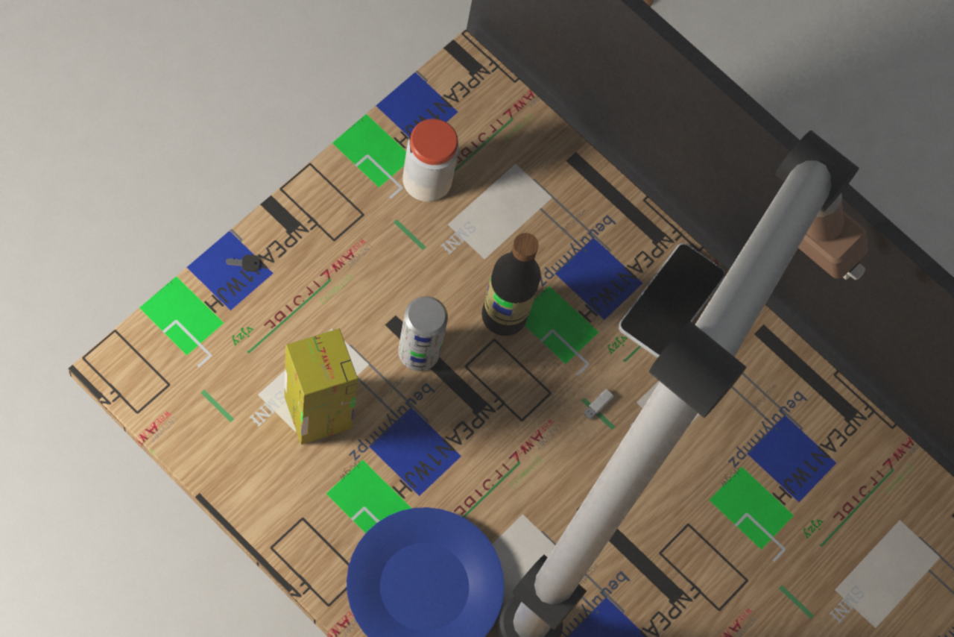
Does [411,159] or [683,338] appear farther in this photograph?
[411,159]

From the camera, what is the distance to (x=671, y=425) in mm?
1820

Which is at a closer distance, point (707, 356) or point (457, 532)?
point (707, 356)

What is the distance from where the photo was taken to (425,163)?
8.323 ft

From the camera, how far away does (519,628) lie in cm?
238.9

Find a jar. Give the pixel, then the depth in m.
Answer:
(430, 159), 2.526 m

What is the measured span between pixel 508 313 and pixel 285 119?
1.15 metres

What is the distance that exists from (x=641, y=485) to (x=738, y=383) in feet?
2.23

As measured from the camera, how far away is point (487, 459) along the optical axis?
8.272 ft

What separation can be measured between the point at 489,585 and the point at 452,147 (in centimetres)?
55.3

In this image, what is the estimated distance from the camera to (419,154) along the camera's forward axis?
252.7cm

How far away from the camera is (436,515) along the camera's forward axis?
2471 mm

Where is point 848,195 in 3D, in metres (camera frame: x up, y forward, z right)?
(0.145, 2.348, 0.437)

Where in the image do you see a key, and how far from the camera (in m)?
(246,262), 2.581 m

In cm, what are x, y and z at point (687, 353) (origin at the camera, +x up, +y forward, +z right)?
(-3.0, 174.2, 18.4)

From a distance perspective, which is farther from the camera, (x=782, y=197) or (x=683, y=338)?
(x=782, y=197)

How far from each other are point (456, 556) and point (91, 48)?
149.0 centimetres

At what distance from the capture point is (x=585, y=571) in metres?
2.16

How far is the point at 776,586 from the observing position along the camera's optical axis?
8.198 feet
